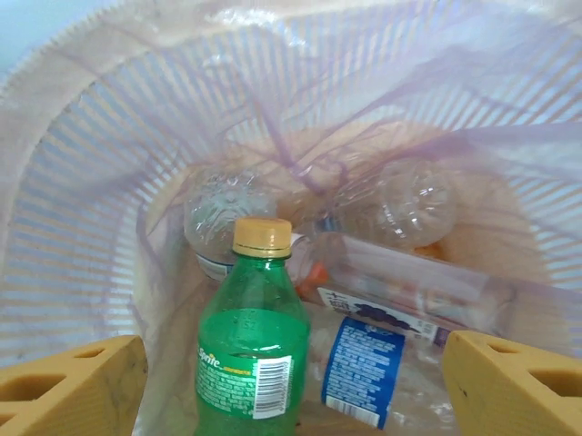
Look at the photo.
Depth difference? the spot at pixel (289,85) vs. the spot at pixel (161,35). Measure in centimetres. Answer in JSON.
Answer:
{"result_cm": 3.5}
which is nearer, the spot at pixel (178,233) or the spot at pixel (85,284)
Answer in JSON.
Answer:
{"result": "spot at pixel (85,284)"}
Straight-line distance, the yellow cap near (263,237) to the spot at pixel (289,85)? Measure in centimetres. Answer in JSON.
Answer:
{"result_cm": 7.3}
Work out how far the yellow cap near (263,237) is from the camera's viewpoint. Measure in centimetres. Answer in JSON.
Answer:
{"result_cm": 17.7}
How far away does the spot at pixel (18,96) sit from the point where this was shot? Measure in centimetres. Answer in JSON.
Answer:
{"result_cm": 12.2}
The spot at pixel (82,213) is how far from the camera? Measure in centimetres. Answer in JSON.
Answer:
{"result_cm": 16.2}
